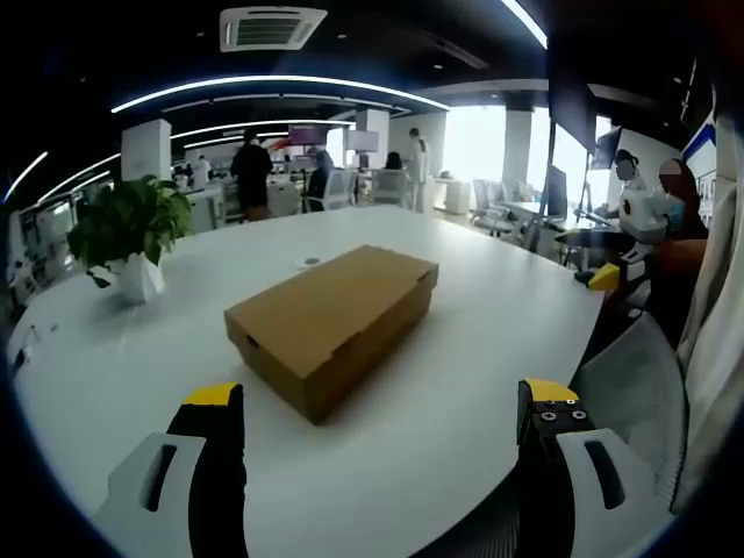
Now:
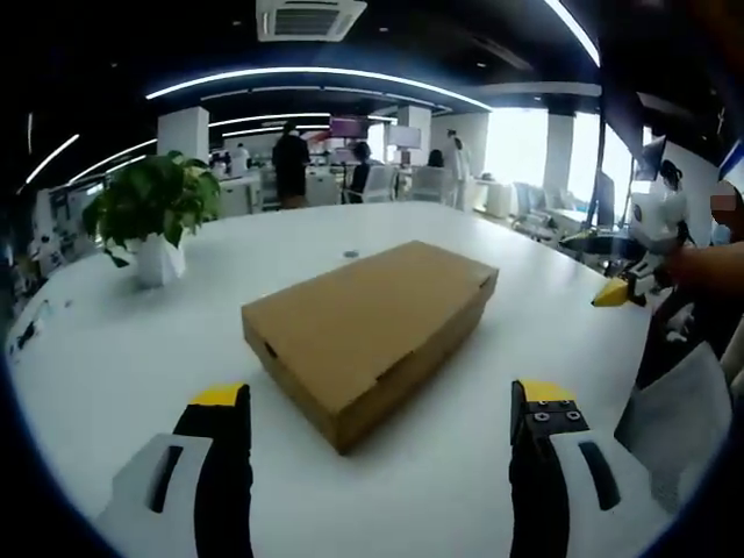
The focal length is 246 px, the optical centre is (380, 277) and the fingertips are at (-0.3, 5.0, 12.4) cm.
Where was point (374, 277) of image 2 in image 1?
[332, 279]
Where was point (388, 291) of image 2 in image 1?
[342, 289]
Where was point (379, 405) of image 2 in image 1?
[341, 377]
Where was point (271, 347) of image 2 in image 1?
[252, 338]
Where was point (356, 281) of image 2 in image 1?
[316, 284]
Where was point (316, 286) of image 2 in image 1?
[285, 289]
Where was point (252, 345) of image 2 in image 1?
[235, 342]
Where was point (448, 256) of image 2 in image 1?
[393, 256]
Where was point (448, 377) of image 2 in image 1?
[401, 356]
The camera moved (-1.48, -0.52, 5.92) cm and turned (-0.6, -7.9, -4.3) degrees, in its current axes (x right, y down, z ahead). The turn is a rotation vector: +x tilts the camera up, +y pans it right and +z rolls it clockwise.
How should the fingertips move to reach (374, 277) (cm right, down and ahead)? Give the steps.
Same point in image 1: (332, 279)
Lens distortion: small
Corrected for the turn = (332, 279) rotated by (0.6, 7.9, 4.3) degrees = (367, 274)
Parallax in x = 367 - 374 = -7 px, too small to triangulate
Depth by eye ≈ 28.7 cm
Right of the camera = (x - centre x) × depth / focal length = (374 - 380) × 28.7 / 246 = -0.7 cm
Down from the camera = (y - centre y) × depth / focal length = (277 - 277) × 28.7 / 246 = 0.0 cm
Offset = (right, down, depth) - fingertips = (-0.7, 0.0, 28.7) - (-0.3, 5.0, 12.4) = (-0.4, -5.0, 16.3) cm
Between the fingers? no
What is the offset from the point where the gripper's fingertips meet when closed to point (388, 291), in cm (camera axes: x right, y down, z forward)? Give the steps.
Same point in image 1: (342, 289)
Lens distortion: too large to triangulate
Depth by eye ≈ 26.2 cm
Right of the camera = (x - centre x) × depth / focal length = (388 - 380) × 26.2 / 246 = 0.9 cm
Down from the camera = (y - centre y) × depth / focal length = (291 - 277) × 26.2 / 246 = 1.5 cm
Offset = (right, down, depth) - fingertips = (0.9, 1.5, 26.2) - (-0.3, 5.0, 12.4) = (1.2, -3.5, 13.8) cm
Between the fingers? no
